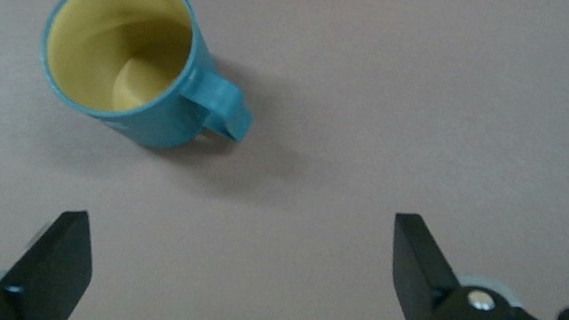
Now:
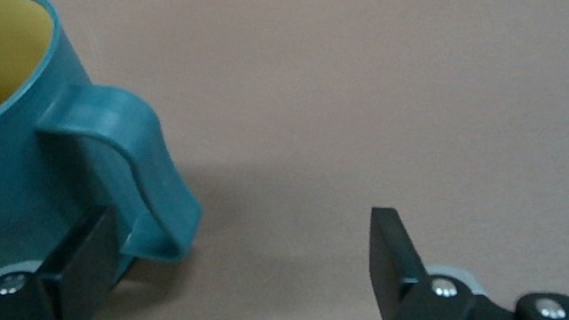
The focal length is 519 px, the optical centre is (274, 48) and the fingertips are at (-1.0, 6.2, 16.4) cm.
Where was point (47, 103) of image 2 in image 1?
[187, 82]
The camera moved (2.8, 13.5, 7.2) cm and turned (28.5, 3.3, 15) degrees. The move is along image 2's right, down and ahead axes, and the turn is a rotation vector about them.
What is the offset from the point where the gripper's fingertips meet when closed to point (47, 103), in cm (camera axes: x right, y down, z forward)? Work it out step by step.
In image 1: (187, 82)
Lens distortion: small
Corrected for the turn = (187, 82) rotated by (-28.5, -3.3, -15) degrees = (189, 408)
Parallax in y = 408 - 103 = 305 px
Pixels from centre = 408 - 48 = 360 px
Depth = (focal length · move down - pixels from centre · move ahead) / parallax = (519 · 13.5 - 360 · 7.2) / 305 = (7006.5 - 2592) / 305 = 4414.5 / 305 = 14.5 cm
Right of the camera = (x - centre x) · depth / focal length = (47 - 274) · 14.5 / 519 = -6.3 cm
Down from the camera = (y - centre y) · depth / focal length = (103 - 48) · 14.5 / 519 = 1.5 cm
Offset = (right, down, depth) - fingertips = (-6.3, 1.5, 14.5) - (-1.0, 6.2, 16.4) = (-5.3, -4.7, -1.9) cm
Between the fingers? no
